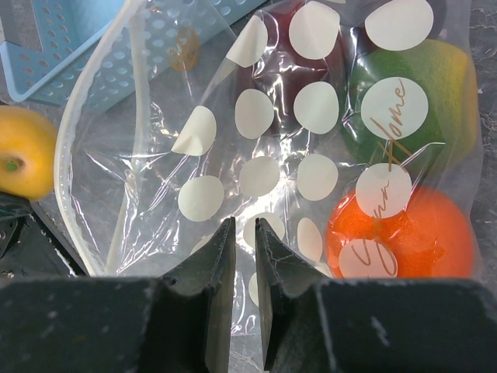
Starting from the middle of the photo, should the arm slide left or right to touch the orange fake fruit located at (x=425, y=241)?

Right.

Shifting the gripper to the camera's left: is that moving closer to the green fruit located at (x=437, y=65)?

No.

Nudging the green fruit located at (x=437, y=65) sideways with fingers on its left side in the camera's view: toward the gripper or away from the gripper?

Away from the gripper.

